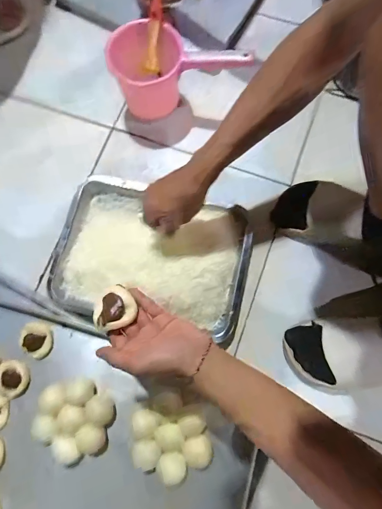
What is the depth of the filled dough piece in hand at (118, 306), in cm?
37.7
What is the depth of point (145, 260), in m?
0.518
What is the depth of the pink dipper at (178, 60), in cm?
59.2
